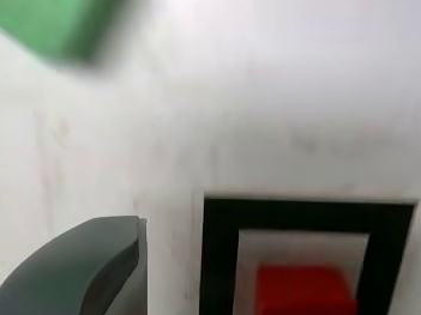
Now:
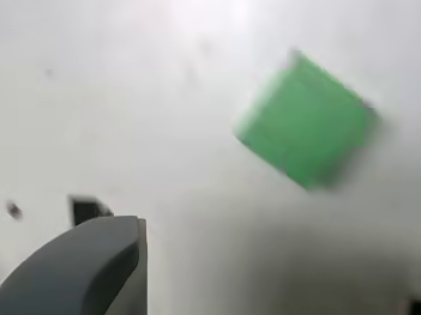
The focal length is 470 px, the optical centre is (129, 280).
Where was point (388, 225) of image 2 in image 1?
[173, 112]
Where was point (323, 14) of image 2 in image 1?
out of view
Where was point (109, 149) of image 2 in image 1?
out of view
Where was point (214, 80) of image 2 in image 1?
out of view
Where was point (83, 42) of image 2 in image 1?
out of view
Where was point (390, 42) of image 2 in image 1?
out of view
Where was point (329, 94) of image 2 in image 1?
out of view
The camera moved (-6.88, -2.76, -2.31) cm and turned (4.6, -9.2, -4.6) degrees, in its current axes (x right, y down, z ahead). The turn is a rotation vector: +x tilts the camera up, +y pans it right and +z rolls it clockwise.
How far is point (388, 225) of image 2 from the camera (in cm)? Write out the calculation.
Match in image 1: (173, 112)
Lens distortion: small
Corrected for the turn = (173, 112) rotated by (-4.6, 9.2, 4.6) degrees = (261, 156)
Parallax in x = 261 - 388 = -127 px
Pixels from centre = 261 - 129 = 132 px
Depth = (focal length · move right - pixels from centre · move ahead) / parallax = (470 · (-6.88) - 132 · (-2.31)) / (-127) = (-3233.6 - (-304.92)) / (-127) = -2928.68 / (-127) = 23.1 cm
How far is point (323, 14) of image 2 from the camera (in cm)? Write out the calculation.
Match in image 1: out of view, so can't triangulate
Depth ≈ 20.4 cm
